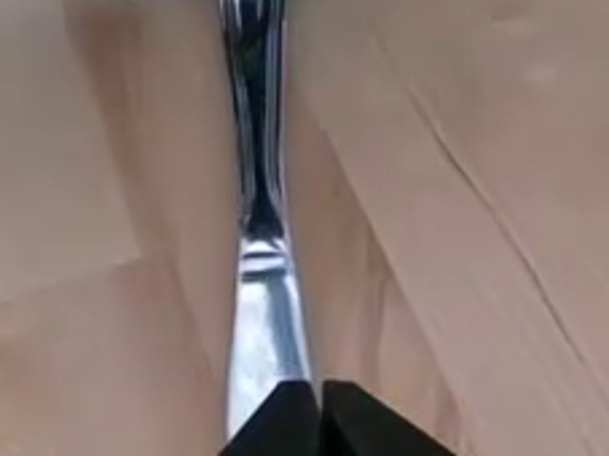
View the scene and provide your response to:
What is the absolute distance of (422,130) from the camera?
216 mm

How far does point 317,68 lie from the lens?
223 mm

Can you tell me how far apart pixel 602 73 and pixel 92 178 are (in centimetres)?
13.1

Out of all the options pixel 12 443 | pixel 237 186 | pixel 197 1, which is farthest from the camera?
pixel 197 1

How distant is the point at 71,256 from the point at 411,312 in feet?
0.254

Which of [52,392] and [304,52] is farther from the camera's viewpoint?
[304,52]

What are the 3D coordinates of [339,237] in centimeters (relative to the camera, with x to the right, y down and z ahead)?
(0.7, 0.2, 20.1)

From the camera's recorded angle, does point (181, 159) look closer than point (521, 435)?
No

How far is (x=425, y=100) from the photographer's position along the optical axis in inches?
8.69

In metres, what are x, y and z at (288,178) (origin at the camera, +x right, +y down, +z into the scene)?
(-0.004, -0.012, 0.207)

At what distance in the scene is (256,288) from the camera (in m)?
0.191

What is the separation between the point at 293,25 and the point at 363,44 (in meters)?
0.019

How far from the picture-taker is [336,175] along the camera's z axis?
0.685 feet

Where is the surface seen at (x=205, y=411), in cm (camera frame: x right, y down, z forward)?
(-2.1, 3.8, 17.9)

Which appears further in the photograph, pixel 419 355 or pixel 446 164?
pixel 446 164

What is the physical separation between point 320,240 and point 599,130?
0.076 metres

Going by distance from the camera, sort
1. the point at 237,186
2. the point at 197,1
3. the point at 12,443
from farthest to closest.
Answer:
1. the point at 197,1
2. the point at 237,186
3. the point at 12,443

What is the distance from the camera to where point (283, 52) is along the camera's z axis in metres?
0.224

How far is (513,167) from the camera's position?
0.213m

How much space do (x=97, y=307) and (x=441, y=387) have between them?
76 millimetres

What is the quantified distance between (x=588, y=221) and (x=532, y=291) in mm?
24

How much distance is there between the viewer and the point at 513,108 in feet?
0.725

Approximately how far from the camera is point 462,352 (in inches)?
7.45
